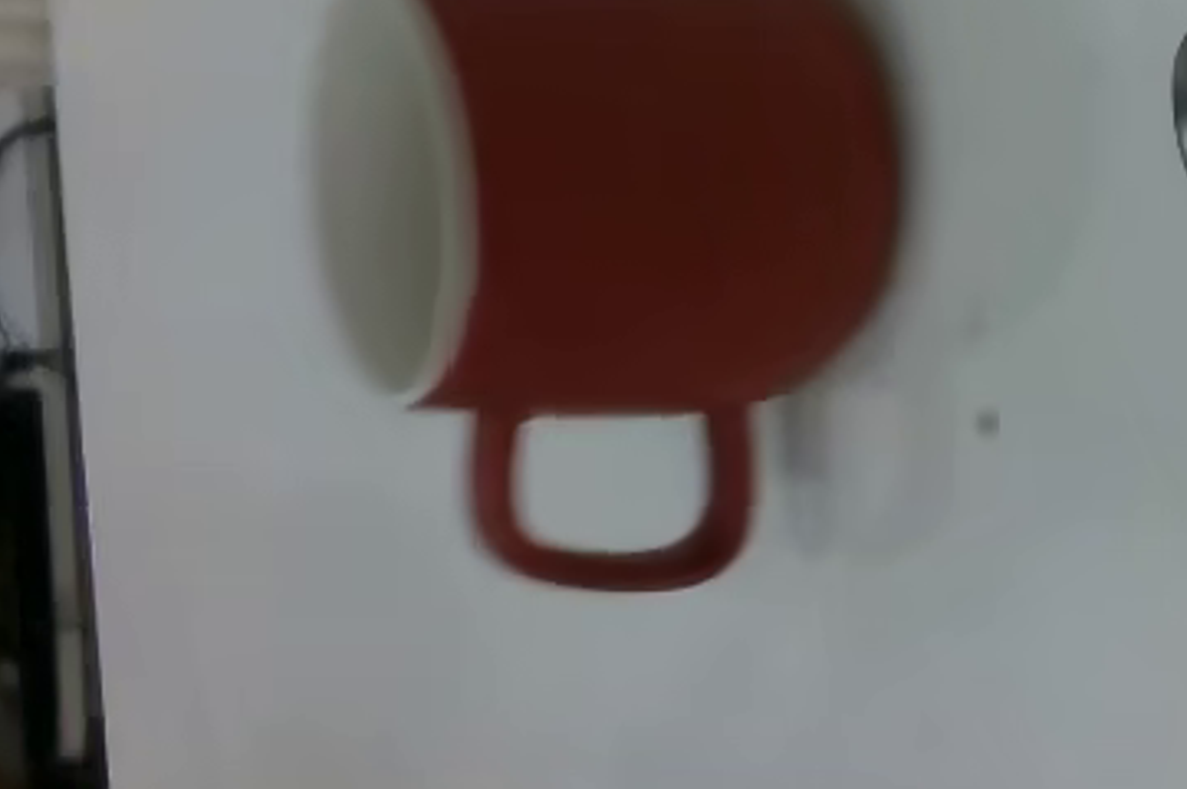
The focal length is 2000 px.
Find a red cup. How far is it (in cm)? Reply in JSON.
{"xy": [613, 146], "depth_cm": 32.5}
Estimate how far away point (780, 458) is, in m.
0.407
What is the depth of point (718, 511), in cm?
38.5
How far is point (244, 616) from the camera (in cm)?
71.9
